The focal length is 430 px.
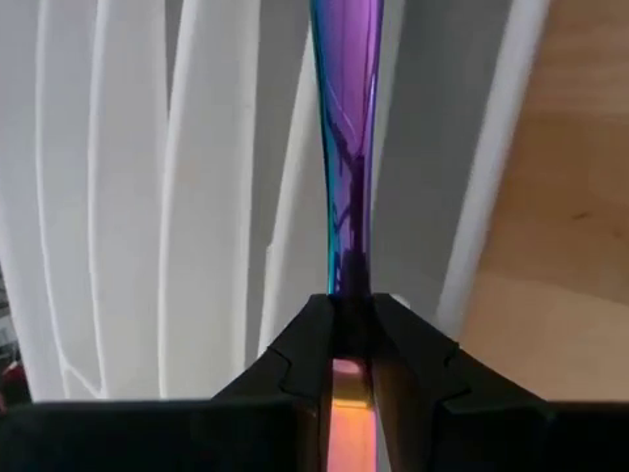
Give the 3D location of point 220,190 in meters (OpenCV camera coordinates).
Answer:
(-0.040, -0.019, 0.182)

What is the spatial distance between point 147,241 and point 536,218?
0.187 metres

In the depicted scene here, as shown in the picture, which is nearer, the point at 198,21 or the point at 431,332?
the point at 431,332

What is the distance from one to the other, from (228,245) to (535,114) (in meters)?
0.130

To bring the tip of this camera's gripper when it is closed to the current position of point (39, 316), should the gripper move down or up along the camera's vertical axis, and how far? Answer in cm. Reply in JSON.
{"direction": "down", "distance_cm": 3.7}

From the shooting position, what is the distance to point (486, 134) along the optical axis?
0.119 meters

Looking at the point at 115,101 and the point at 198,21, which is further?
the point at 115,101

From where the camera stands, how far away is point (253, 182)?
0.182 metres

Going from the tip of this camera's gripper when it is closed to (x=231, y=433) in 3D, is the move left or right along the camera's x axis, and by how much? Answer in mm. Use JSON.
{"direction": "left", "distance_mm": 18}

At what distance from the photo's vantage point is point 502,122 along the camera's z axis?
0.378 ft

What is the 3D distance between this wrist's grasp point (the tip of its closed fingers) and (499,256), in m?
0.053

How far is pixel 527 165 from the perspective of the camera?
0.119m

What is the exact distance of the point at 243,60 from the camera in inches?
6.50

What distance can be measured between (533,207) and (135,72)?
18.1 centimetres

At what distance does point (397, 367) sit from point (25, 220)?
301mm

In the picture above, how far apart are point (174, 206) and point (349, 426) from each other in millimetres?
117

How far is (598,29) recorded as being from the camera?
10.1cm

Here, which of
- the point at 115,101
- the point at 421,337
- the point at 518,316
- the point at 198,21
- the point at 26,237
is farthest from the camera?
the point at 26,237

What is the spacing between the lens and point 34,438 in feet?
0.115

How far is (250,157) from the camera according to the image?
0.585 feet

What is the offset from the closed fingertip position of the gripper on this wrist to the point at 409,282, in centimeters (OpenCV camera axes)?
(2.1, -0.4, 3.7)

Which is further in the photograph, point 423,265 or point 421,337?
point 423,265

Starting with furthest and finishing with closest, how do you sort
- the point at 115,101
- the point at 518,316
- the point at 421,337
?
the point at 115,101, the point at 518,316, the point at 421,337

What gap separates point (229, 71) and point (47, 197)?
0.516 ft

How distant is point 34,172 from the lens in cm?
28.4

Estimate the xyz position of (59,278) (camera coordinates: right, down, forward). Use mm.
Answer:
(-156, 26, 260)

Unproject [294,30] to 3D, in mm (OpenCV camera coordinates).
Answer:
(-7, -74, 153)
